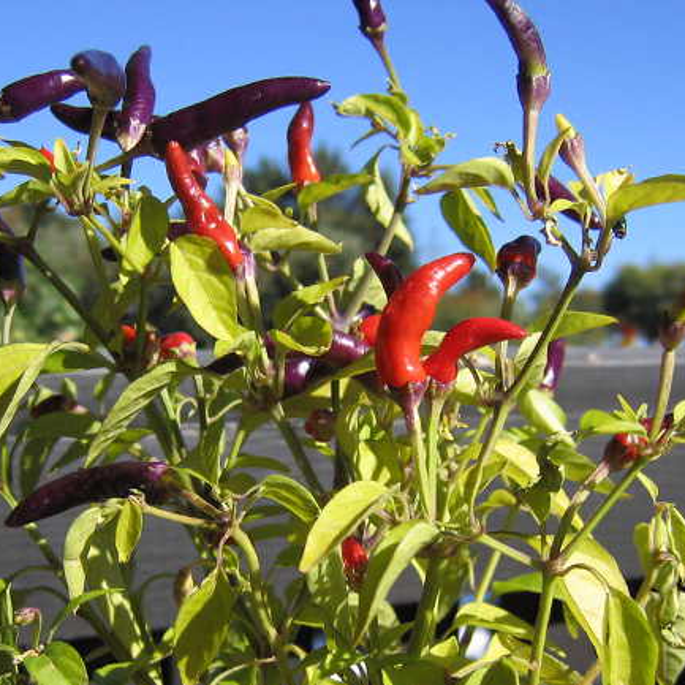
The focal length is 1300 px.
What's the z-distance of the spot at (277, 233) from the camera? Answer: 37.0 centimetres
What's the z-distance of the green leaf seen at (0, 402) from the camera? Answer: 34.5 centimetres
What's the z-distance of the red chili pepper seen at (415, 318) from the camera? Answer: 34.1 centimetres
